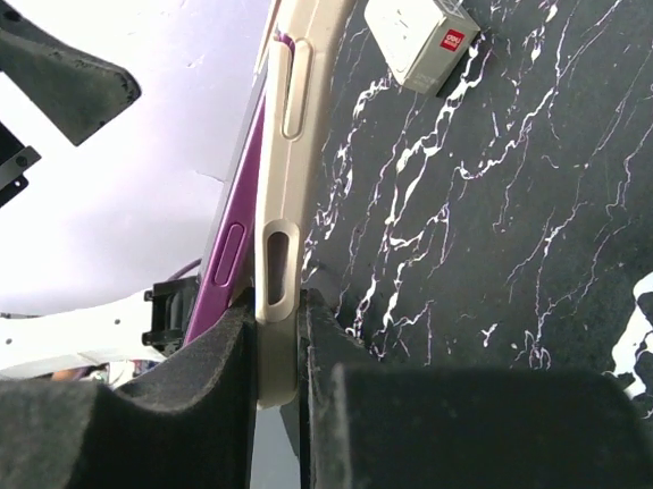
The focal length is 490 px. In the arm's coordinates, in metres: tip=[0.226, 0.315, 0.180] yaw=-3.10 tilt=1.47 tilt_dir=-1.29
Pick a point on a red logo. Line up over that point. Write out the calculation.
Red logo: at (453, 40)
Going straight down, the gripper lands at: (630, 342)
Error right in the picture ≈ -0.043 m
Error up in the picture ≈ 0.209 m
Picture right, in the arm's axes = (cos(yaw), sin(yaw)) = (cos(-3.10), sin(-3.10)) = (-0.999, -0.042)
Picture up, in the arm's axes = (-sin(yaw), cos(yaw)) = (0.042, -0.999)
Move = error right × picture right + error up × picture up = -0.043 × (-0.999, -0.042) + 0.209 × (0.042, -0.999) = (0.052, -0.207) m
New position = tip + move = (0.226, 0.315) + (0.052, -0.207) = (0.278, 0.108) m
Length of the move = √(0.052² + (-0.207)²) = 0.213 m
Lined up already (within 0.02 m)? 0.213 ≥ 0.02, so no
